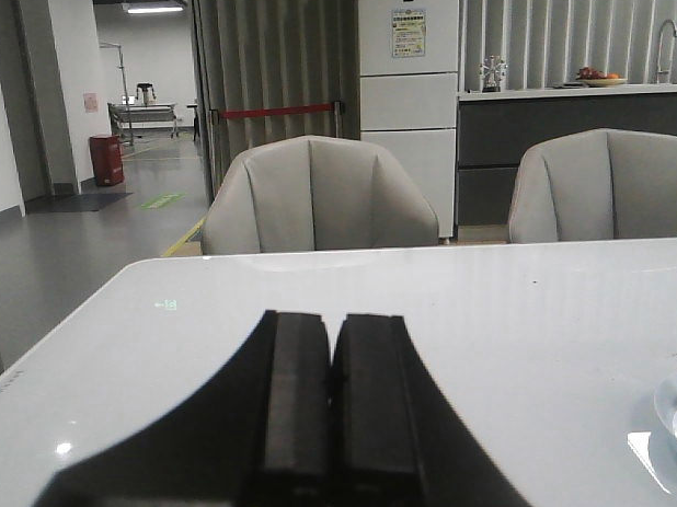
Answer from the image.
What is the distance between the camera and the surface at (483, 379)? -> About 51.3 cm
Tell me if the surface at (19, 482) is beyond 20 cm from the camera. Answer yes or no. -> Yes
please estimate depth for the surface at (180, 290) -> About 76.3 cm
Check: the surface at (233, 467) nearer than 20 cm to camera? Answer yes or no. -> Yes
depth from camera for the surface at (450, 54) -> About 299.5 cm
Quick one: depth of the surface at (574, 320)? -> About 63.0 cm
